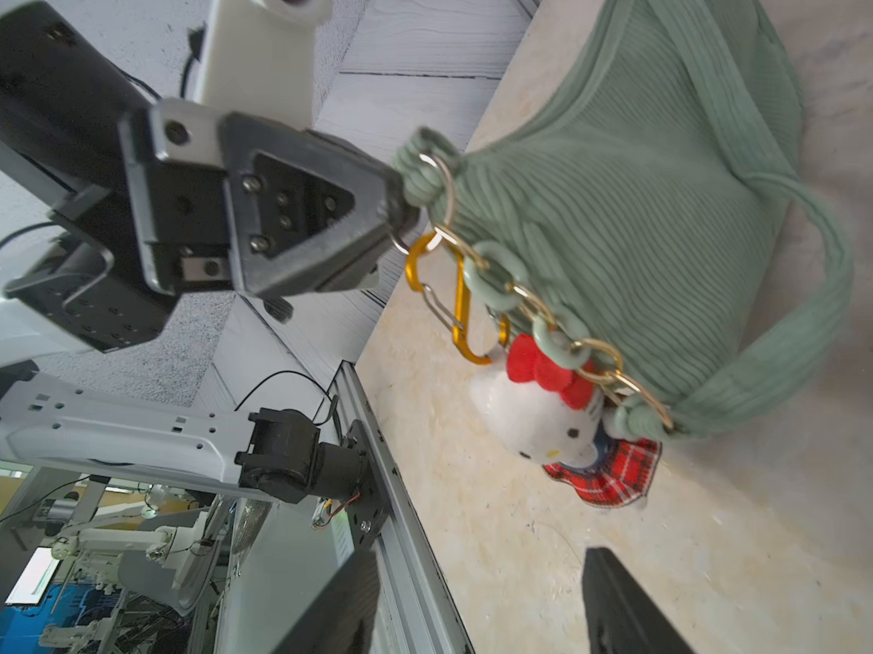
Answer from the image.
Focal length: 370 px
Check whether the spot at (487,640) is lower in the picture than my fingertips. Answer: yes
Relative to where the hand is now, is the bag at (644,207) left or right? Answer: right
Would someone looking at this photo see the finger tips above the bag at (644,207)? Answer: no
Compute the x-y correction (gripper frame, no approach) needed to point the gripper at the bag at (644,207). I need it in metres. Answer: right 0.062m, up 0.067m
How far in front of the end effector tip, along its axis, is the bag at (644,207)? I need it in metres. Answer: approx. 0.088m
